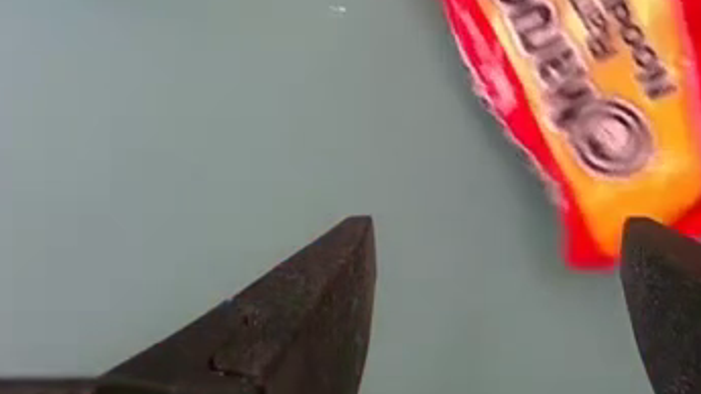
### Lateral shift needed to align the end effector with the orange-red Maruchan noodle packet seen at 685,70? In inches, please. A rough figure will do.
right: 2

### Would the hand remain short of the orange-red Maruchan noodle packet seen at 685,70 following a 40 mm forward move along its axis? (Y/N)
Y

